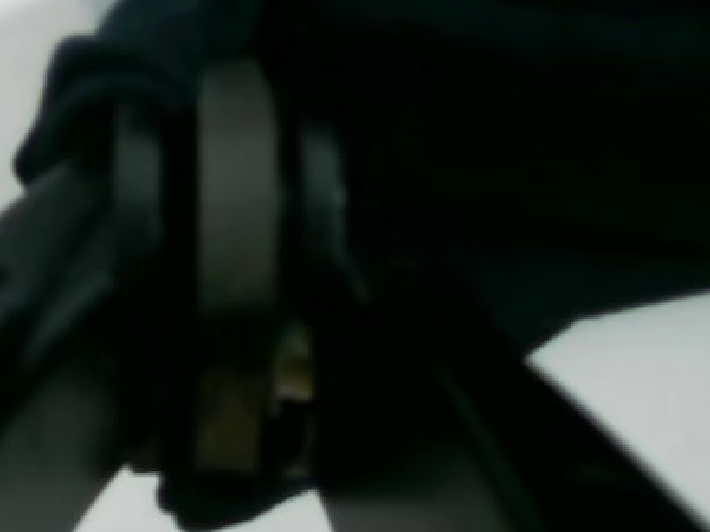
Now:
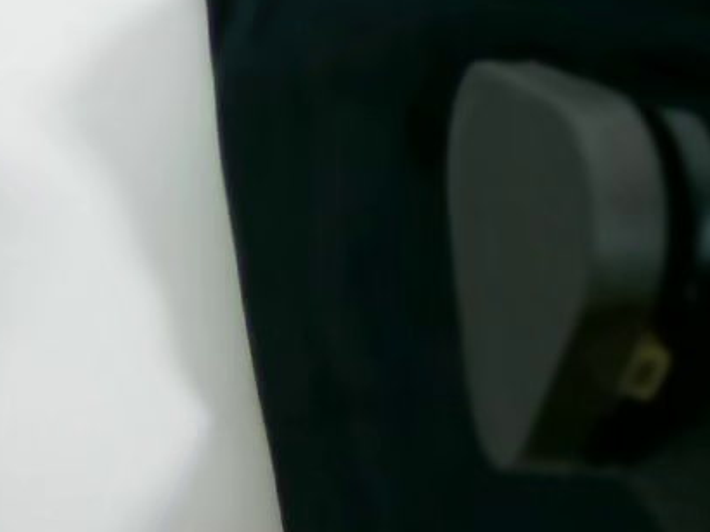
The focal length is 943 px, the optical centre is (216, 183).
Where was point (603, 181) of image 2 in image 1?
moved
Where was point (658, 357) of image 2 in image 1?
on the gripper
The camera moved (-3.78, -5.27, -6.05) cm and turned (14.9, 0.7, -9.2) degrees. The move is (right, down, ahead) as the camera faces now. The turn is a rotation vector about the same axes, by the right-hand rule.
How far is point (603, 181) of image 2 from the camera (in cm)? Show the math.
In image 1: it moved, so can't triangulate
Depth by eye ≈ 7.5 cm
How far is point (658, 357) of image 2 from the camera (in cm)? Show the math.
In image 1: it moves with the camera, so can't triangulate
Depth by eye ≈ 7.8 cm
